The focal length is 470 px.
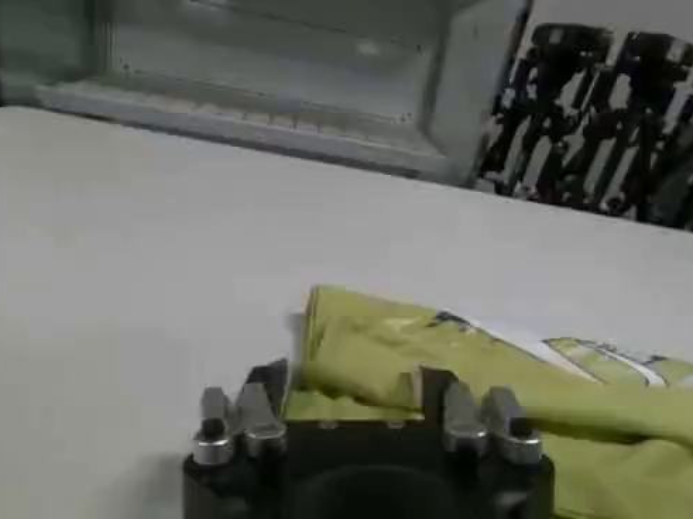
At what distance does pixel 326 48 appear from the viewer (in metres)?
1.284

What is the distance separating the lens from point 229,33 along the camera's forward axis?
1240mm

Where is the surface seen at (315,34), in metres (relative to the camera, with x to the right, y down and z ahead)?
(-0.086, -0.611, 1.266)

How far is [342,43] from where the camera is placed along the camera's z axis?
128.2 centimetres

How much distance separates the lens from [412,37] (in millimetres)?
1290

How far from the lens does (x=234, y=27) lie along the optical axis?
1.235 meters

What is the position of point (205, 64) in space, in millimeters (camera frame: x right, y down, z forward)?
(-386, -532, 1255)

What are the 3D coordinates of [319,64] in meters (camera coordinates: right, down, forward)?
(-0.077, -0.543, 1.299)

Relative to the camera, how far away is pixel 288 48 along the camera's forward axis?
4.177 ft

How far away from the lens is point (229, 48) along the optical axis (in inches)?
49.47

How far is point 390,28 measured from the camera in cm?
127.7

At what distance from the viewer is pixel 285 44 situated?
1.269 m
